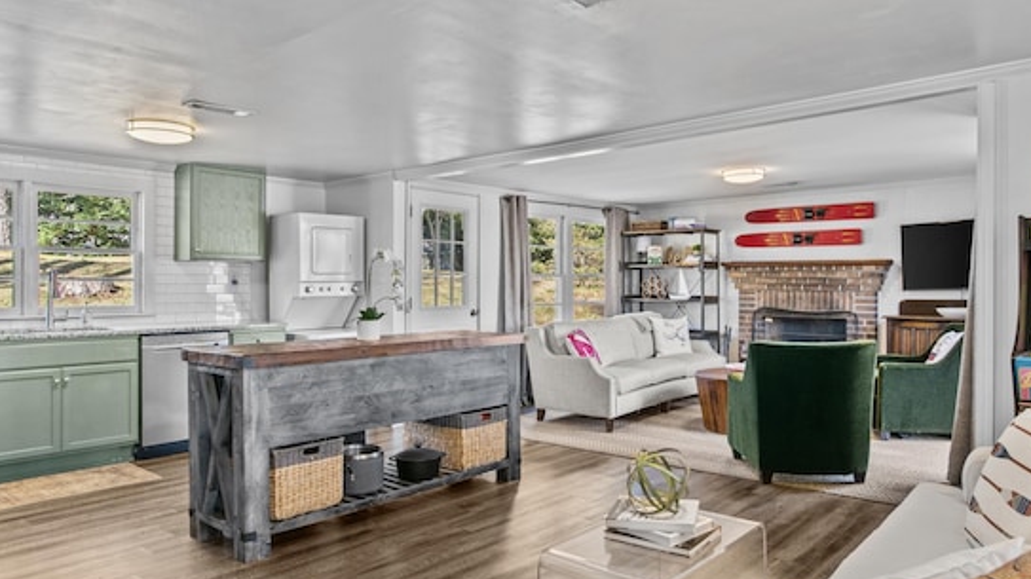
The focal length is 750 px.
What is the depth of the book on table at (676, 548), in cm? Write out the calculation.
Edges: (604, 536), (720, 527)
True span ≈ 36.2 cm
Span in the image = √((720 − 604)² + (536 − 527)²) = 116 px
Depth = focal length × true span / span in the image = 750 × 36.2 / 116 = 234.1 cm
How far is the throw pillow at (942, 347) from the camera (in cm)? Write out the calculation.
Edges: (957, 331), (926, 364)
True span ≈ 36.5 cm
Span in the image = √((957 − 926)² + (364 − 331)²) = 45 px
Depth = focal length × true span / span in the image = 750 × 36.5 / 45 = 608.3 cm
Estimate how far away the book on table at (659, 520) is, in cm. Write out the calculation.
Edges: (607, 513), (699, 517)
True span ≈ 29.0 cm
Span in the image = √((699 − 607)² + (517 − 513)²) = 92 px
Depth = focal length × true span / span in the image = 750 × 29.0 / 92 = 236.4 cm
